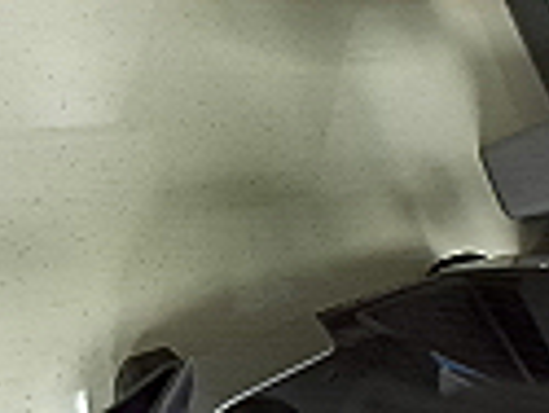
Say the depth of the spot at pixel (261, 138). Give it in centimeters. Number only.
72.9

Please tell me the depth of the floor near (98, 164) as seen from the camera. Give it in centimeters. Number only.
57.8

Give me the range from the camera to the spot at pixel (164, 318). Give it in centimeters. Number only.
55.3

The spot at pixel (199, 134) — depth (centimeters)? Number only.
67.2

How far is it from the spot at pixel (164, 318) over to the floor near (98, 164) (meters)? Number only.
0.247

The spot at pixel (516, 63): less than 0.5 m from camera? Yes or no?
no

